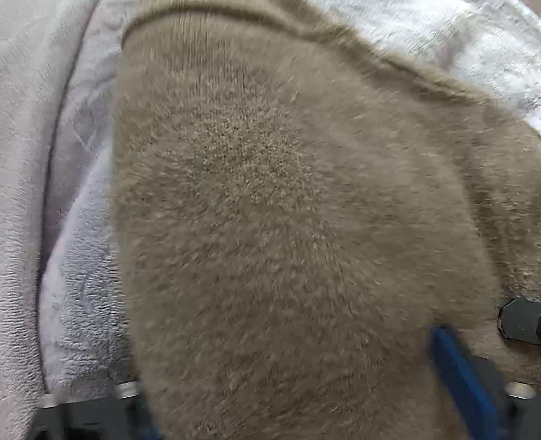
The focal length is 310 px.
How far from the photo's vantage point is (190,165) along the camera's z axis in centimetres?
9.9

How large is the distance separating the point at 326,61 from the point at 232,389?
0.448 ft

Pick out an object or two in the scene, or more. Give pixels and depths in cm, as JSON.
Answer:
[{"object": "sweater", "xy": [321, 227], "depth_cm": 9.9}]

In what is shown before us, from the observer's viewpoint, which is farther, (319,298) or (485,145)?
(485,145)

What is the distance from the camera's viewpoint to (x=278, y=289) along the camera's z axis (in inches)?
3.55

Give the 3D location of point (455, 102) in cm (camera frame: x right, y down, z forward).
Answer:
(9.6, -6.6, 13.4)

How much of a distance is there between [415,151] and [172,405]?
0.436 feet

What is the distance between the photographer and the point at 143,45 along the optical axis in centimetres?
11.0

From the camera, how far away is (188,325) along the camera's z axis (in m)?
0.083

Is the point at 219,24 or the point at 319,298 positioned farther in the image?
the point at 219,24

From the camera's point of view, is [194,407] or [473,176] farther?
[473,176]

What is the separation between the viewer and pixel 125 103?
0.102m

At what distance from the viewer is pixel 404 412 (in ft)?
0.292

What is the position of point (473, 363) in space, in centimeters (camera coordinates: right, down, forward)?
(6.4, 4.7, 7.5)

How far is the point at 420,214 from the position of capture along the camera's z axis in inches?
4.24

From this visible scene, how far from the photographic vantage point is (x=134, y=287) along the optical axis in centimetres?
8.7

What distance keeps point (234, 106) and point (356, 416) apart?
0.118m

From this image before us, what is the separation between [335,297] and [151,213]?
0.213 feet
